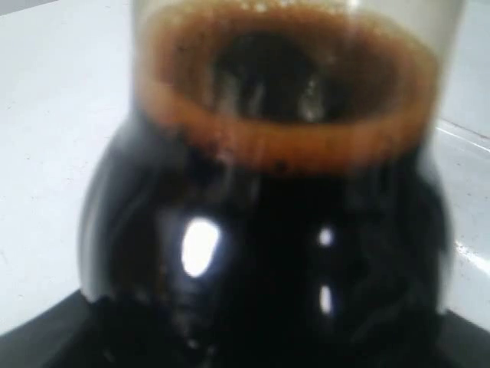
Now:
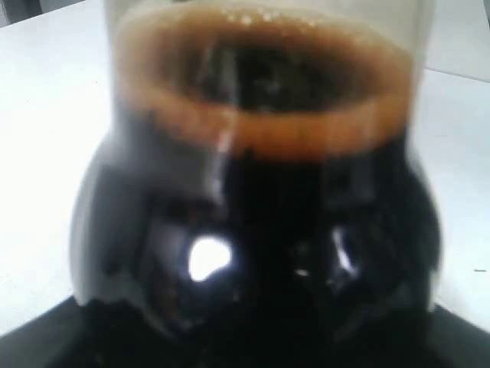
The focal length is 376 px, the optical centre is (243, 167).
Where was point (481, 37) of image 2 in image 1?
out of view
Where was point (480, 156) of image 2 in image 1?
out of view
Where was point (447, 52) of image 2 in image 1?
out of view
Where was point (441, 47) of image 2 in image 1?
out of view
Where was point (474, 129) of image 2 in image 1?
out of view
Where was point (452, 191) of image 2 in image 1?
out of view
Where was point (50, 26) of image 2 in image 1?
out of view
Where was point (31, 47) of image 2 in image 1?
out of view
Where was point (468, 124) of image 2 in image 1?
out of view
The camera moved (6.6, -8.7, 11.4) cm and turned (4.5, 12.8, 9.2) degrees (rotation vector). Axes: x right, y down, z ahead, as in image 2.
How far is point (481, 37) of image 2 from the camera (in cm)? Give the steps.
In image 1: out of view, so can't triangulate
Estimated depth ~ 61.2 cm
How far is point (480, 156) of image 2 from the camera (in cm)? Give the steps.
In image 1: out of view, so can't triangulate
Estimated depth ~ 37.3 cm
